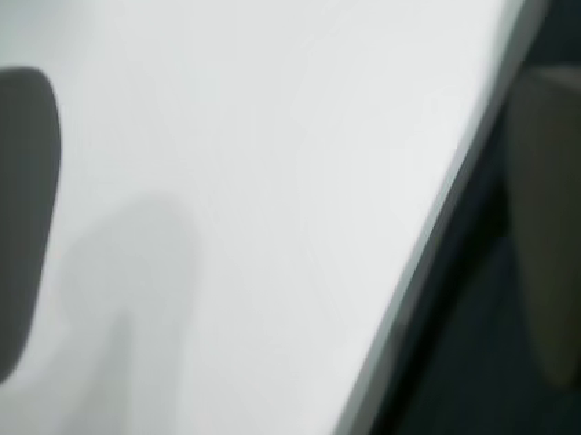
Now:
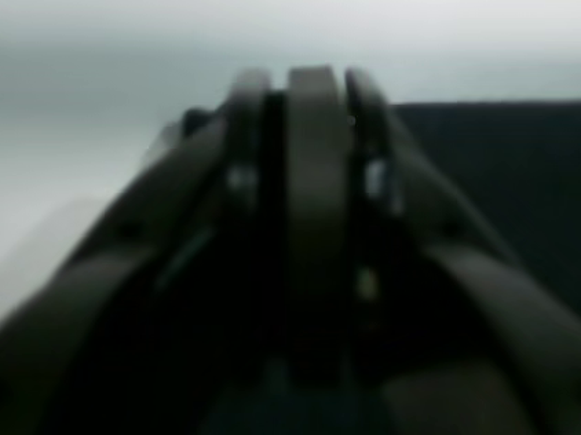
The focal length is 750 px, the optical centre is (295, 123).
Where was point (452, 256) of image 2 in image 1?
on the gripper
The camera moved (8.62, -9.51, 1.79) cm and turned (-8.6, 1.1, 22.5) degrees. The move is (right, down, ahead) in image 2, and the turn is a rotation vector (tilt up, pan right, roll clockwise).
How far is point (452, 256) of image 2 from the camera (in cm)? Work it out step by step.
Match in image 1: it moves with the camera, so can't triangulate
Depth by eye ≈ 8.1 cm
